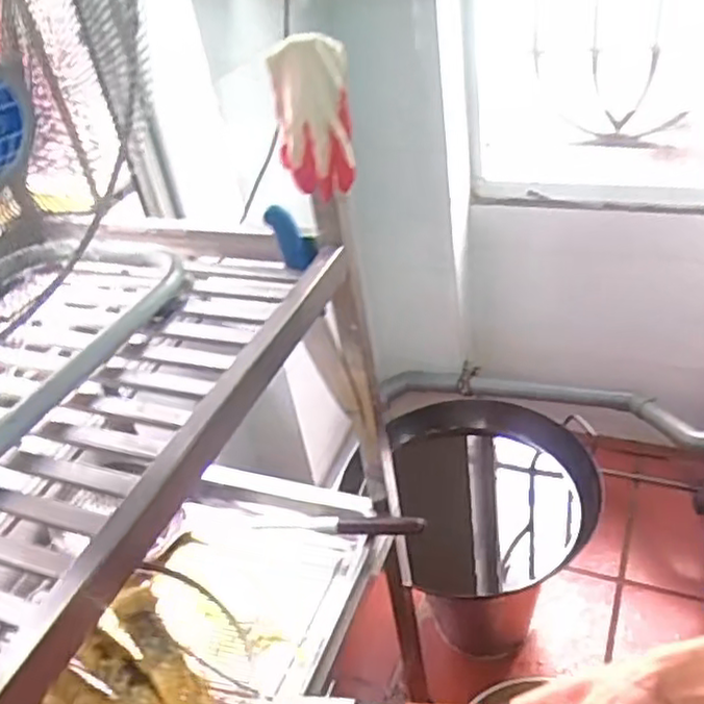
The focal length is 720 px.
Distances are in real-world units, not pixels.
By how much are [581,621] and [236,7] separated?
4.639ft

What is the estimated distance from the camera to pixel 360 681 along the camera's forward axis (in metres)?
1.52

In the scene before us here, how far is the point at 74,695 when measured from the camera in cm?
72.0

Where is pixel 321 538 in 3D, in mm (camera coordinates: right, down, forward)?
(-46, 277, 1068)

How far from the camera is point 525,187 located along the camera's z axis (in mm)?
1715

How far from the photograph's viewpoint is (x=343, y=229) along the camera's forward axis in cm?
77.6

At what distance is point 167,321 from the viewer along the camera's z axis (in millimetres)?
772

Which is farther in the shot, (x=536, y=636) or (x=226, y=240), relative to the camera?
(x=536, y=636)

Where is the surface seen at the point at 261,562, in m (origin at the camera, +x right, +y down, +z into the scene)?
(-0.141, 0.330, 1.127)

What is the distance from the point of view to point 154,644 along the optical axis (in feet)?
2.40

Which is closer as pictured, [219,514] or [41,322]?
[41,322]

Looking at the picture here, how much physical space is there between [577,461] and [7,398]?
103.9 centimetres

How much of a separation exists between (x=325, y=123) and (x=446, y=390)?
4.237 feet

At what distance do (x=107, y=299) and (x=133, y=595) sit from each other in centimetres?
32.7

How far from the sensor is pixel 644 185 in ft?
5.38

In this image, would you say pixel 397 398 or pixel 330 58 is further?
pixel 397 398

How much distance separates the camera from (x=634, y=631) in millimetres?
1549

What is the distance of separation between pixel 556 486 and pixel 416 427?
0.89m

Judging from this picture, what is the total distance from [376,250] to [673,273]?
0.68 m

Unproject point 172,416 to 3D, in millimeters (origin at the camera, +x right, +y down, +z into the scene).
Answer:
(-162, 58, 651)

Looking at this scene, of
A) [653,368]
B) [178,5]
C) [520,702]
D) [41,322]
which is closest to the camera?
[520,702]

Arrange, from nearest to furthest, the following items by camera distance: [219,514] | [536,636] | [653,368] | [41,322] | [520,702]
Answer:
[520,702] → [41,322] → [219,514] → [536,636] → [653,368]

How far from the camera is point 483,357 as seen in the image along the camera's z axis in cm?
184.0
